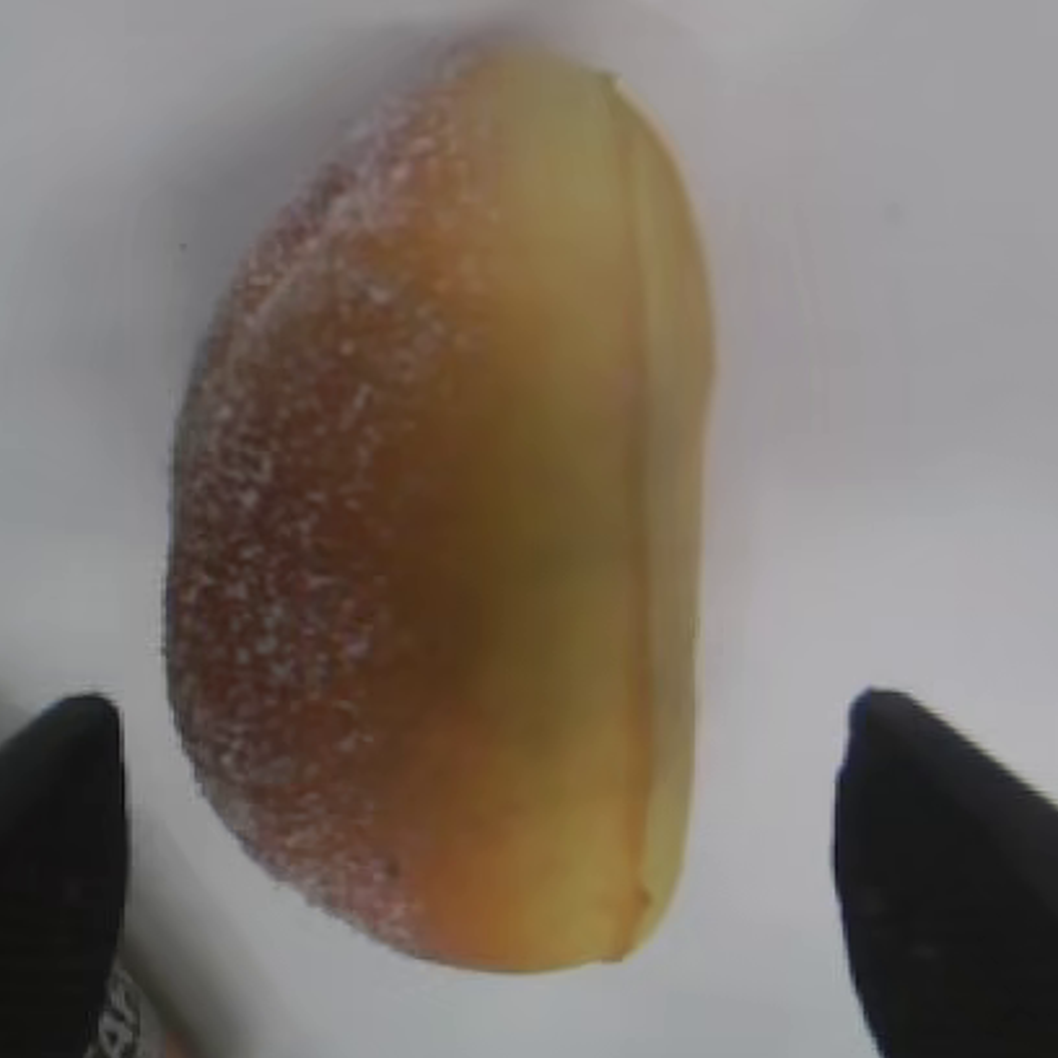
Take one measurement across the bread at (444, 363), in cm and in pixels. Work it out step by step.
Actual size ≈ 11.1 cm
Endpoints: (417, 957), (460, 40)
Size in the image = √((460 - 417)² + (957 - 40)²) = 918 px
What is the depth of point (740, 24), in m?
0.16
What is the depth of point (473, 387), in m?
0.12
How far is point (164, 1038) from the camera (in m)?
0.22
